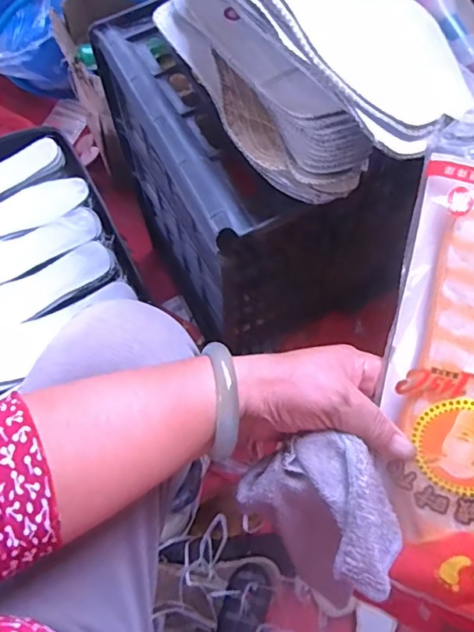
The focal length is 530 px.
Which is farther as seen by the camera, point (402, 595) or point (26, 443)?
point (402, 595)

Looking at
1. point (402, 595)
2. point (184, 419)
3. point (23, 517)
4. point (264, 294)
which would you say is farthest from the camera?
point (264, 294)

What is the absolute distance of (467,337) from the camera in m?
0.334

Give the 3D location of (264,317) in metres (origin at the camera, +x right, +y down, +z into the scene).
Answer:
(0.036, 0.000, 0.739)

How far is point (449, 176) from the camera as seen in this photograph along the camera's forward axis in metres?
0.333

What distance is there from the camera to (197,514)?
775mm

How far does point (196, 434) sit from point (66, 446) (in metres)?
0.077

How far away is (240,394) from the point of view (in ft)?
1.090

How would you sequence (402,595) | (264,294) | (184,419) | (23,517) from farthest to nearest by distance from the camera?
(264,294) > (402,595) > (184,419) > (23,517)

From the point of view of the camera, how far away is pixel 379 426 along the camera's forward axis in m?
0.332

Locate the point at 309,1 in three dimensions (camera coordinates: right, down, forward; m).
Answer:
(0.054, -0.235, 0.382)

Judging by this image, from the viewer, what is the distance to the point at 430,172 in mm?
342

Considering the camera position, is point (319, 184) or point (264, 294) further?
point (264, 294)

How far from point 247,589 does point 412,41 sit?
67.9cm

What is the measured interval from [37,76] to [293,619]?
3.182 ft

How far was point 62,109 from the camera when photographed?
1.016 metres

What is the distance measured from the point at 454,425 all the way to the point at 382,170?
0.265m

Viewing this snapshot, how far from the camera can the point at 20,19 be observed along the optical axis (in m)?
0.843

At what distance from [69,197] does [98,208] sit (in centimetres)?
7.2

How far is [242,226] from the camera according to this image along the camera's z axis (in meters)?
0.414

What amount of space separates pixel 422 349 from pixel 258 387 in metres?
0.107

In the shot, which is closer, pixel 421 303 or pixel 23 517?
pixel 23 517

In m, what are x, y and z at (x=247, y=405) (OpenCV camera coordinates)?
(0.005, 0.054, 0.332)
